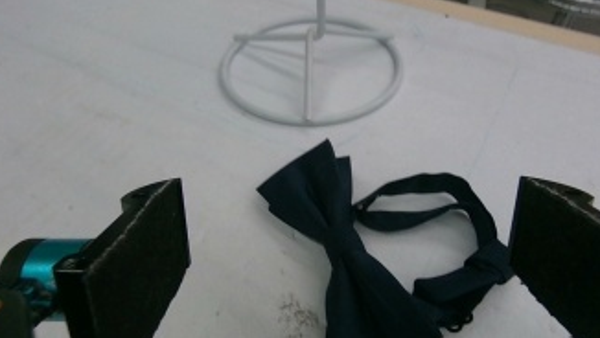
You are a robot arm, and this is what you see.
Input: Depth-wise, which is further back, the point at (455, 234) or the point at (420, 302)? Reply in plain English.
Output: The farther one is the point at (455, 234).
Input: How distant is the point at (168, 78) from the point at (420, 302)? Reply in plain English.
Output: I get 24.0cm.
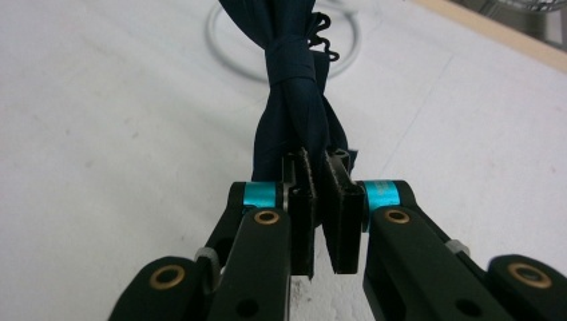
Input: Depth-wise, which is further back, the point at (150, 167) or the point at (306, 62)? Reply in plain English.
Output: The farther one is the point at (150, 167).
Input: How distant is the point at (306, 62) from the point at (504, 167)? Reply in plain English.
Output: I get 18.6cm.
